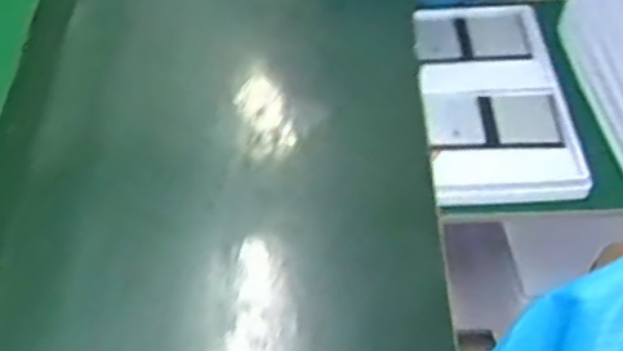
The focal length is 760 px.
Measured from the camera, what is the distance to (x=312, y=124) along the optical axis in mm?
717

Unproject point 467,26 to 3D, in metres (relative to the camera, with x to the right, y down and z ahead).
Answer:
(0.215, -0.205, 1.053)

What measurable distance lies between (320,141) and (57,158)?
0.24 meters

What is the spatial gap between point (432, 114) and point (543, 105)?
14.8 centimetres

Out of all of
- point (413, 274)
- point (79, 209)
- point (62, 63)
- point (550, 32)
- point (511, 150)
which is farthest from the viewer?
point (550, 32)

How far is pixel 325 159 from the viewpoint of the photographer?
2.280 feet

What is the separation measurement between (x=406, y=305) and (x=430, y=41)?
1.806 feet

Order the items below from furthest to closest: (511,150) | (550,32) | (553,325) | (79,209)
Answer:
(550,32)
(511,150)
(79,209)
(553,325)

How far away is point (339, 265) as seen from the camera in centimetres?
59.9

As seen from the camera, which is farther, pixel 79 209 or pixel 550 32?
pixel 550 32

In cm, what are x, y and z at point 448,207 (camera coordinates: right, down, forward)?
(16.4, 3.8, 91.1)

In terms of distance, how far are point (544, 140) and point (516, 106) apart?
2.46 inches

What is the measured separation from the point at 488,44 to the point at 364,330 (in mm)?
600

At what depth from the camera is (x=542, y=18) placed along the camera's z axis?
108.5 centimetres

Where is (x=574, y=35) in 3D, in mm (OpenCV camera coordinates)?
(350, -186, 1020)

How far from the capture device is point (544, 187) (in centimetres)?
90.7

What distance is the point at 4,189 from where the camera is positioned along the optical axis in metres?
0.65

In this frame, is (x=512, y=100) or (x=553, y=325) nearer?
(x=553, y=325)

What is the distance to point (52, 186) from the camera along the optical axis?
0.66 m

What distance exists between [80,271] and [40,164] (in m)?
0.11

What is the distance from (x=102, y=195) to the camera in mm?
673

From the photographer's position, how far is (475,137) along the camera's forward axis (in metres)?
0.95

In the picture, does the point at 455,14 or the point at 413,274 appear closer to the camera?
the point at 413,274
